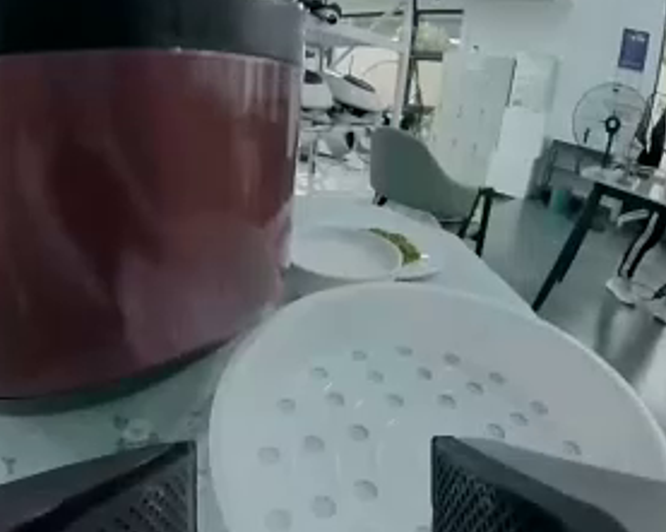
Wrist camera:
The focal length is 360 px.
the spot at 534,30 depth (from camera): 3.75m
the spot at 525,71 depth (from camera): 3.85m
the spot at 455,193 depth (from camera): 1.25m
the spot at 515,37 depth (from camera): 3.92m
the spot at 522,80 depth (from camera): 3.90m
the spot at 590,1 depth (from camera): 3.22m
